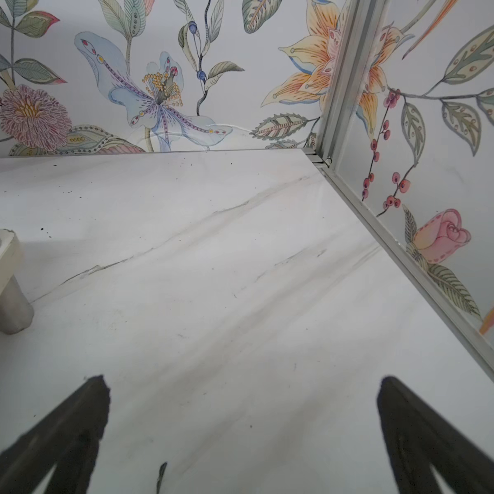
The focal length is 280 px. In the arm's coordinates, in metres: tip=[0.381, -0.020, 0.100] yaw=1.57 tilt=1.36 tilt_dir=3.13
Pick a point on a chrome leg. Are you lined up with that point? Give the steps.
Chrome leg: pixel (13, 311)
Spot straight below the gripper: (226, 469)
Gap right in the image: about -0.148 m
Gap up in the image: about 0.075 m
Image right, in the arm's axes = (cos(yaw), sin(yaw)) = (cos(1.57), sin(1.57)) = (0.001, 1.000)
Image up, in the arm's axes = (-sin(yaw), cos(yaw)) = (-1.000, 0.001)
Move = gap right * image right + gap up * image up = -0.148 * (0.001, 1.000) + 0.075 * (-1.000, 0.001) = (-0.075, -0.148) m
Target = tip + move = (0.381, -0.020) + (-0.075, -0.148) = (0.306, -0.168) m
Length of the move = sqrt((-0.075)^2 + (-0.148)^2) = 0.166 m
Lined up (within 0.02 m)? 0.166 >= 0.02, so no
